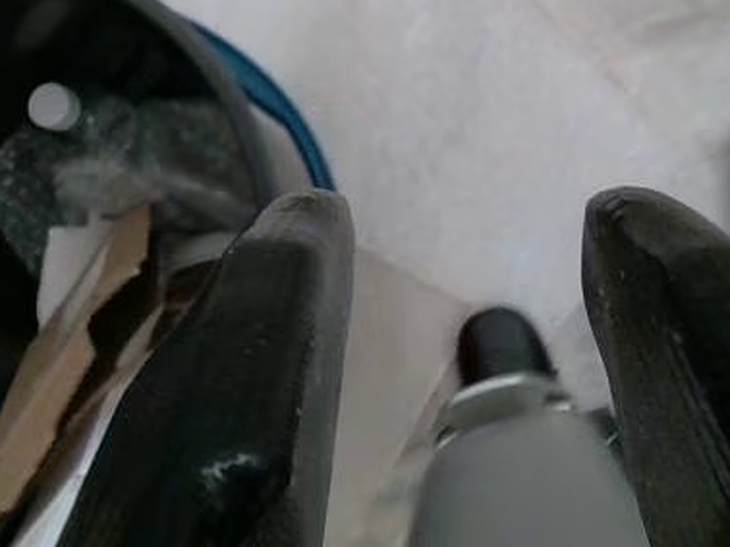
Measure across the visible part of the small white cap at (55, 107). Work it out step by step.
Real size ≈ 3.0 cm
Endpoints: (30, 99), (78, 115)
Size in the image = √((78 − 30)² + (115 − 99)²) = 51 px
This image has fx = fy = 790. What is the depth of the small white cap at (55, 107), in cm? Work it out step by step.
Distance = focal length × real size / size in the image = 790 × 3.0 / 51 = 46.5 cm
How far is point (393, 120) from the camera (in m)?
0.627
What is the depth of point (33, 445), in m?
0.354
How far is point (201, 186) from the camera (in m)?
0.522
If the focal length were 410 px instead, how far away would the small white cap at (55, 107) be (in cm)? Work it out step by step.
Distance = focal length × real size / size in the image = 410 × 3.0 / 51 = 24.1 cm
